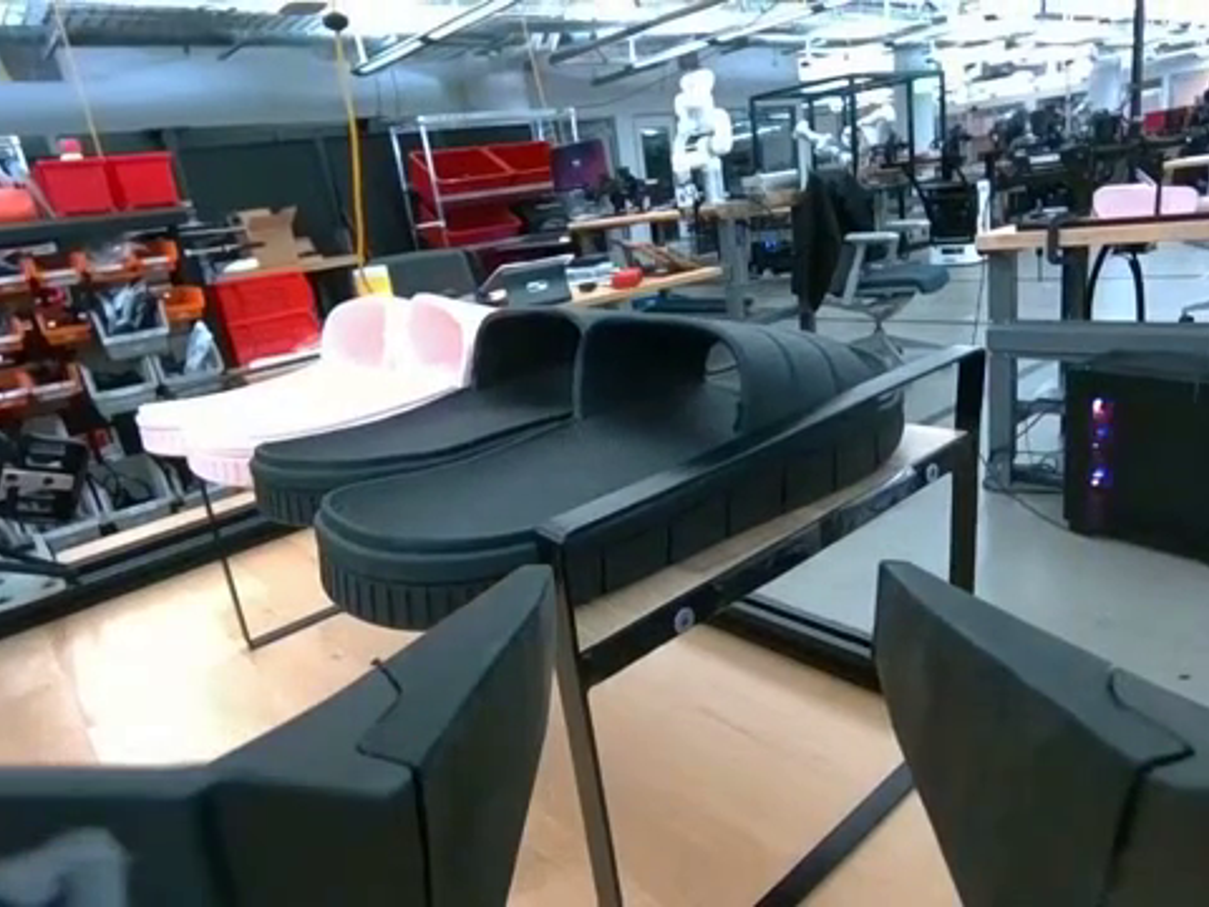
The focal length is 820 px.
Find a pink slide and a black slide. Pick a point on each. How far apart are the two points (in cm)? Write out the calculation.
Pink slide: pixel (396, 341), depth: about 46.4 cm
Black slide: pixel (784, 429), depth: about 24.8 cm
Offset in the image plane: about 19.0 cm
Depth offset = 46.4 - 24.8 = 21.6 cm
Straight-line distance = sqrt(offset in the image plane^2 + depth offset^2) = sqrt(19.0^2 + 21.6^2) = 28.8 cm
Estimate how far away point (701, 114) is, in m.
3.980
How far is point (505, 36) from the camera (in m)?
4.268
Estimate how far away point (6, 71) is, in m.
3.842
